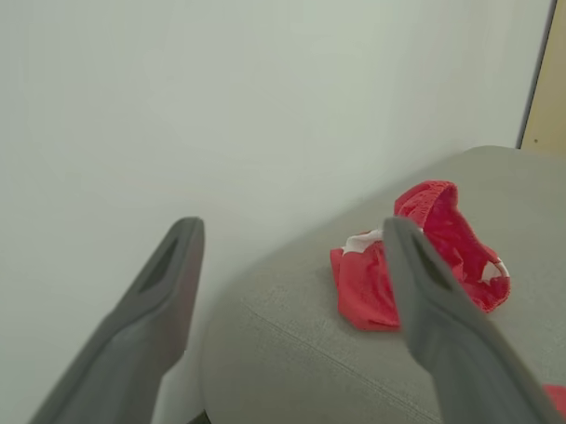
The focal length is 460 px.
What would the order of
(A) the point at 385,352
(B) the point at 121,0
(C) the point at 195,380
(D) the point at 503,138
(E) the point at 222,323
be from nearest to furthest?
(B) the point at 121,0 < (A) the point at 385,352 < (E) the point at 222,323 < (C) the point at 195,380 < (D) the point at 503,138

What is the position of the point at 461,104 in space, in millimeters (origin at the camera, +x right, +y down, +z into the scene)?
(507, -301, 1240)

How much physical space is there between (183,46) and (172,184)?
170mm

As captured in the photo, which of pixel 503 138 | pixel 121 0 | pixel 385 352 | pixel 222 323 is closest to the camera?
pixel 121 0

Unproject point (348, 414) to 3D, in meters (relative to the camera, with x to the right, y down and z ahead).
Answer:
(0.071, 0.215, 0.500)

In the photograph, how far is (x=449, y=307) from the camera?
0.267ft

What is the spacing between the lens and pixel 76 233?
0.502 metres

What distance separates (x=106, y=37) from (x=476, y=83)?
1.127 meters

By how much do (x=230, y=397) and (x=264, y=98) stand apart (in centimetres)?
40.9

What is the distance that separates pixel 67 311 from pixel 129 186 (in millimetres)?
155

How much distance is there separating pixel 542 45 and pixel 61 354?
1917 millimetres

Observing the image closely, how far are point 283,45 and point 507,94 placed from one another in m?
1.246

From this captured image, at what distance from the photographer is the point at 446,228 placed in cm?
53.6

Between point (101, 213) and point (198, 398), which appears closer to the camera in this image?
point (101, 213)

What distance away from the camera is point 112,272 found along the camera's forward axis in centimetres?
55.5

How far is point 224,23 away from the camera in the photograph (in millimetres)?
543

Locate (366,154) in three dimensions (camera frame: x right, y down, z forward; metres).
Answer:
(0.173, -0.116, 0.919)

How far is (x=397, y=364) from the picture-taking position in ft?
1.630

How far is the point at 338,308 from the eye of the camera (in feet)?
1.831

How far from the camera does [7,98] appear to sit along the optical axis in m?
0.401

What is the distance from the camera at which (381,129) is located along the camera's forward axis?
928 mm

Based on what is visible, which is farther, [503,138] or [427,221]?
[503,138]

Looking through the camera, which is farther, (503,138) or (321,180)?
(503,138)
